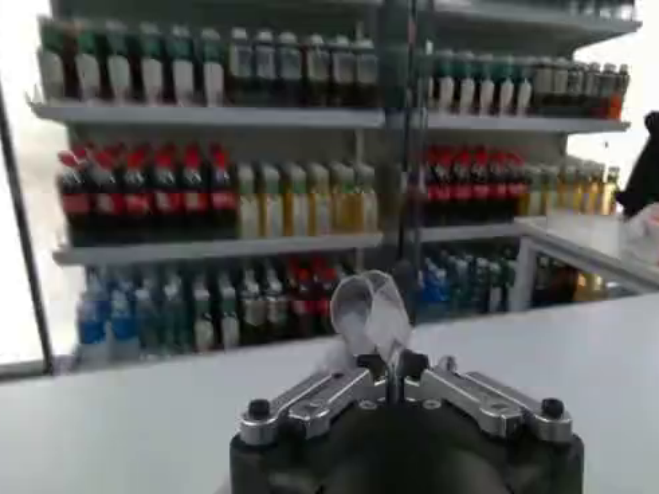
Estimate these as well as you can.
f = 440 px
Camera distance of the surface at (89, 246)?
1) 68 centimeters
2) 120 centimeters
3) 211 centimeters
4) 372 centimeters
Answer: 2
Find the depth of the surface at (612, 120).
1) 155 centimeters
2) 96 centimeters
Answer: 1
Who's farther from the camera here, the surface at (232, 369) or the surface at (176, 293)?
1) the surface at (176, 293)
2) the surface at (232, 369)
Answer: 1
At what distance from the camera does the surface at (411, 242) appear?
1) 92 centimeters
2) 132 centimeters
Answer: 2
